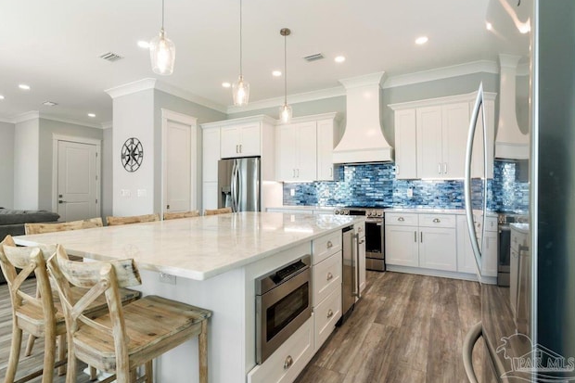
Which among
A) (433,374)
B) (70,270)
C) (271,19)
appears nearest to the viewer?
(70,270)

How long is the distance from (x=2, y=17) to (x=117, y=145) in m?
2.29

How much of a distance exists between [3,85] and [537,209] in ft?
22.5

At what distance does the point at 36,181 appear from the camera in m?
6.13

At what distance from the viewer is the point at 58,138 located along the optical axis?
652cm

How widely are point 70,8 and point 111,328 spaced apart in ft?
10.3

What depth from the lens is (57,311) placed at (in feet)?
4.72

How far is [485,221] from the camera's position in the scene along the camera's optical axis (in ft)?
3.07

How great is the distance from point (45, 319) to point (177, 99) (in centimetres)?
437

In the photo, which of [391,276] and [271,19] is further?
[391,276]

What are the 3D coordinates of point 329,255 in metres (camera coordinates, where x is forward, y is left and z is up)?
(2.17, -0.32, -0.49)

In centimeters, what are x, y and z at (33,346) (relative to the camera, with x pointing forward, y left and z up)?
(220, 195, -119)

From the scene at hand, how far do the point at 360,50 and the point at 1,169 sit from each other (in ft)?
26.1

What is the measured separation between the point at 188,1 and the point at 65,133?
5919mm

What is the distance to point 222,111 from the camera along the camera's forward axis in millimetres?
6025

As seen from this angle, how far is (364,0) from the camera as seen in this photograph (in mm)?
2624

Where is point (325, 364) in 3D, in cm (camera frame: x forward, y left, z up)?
(193, -26, -118)

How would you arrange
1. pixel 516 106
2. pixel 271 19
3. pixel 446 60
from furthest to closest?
pixel 446 60
pixel 271 19
pixel 516 106

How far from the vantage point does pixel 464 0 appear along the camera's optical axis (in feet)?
8.63

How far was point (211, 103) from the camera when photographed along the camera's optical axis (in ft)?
18.7

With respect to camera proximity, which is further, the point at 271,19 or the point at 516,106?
the point at 271,19

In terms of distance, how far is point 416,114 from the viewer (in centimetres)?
417
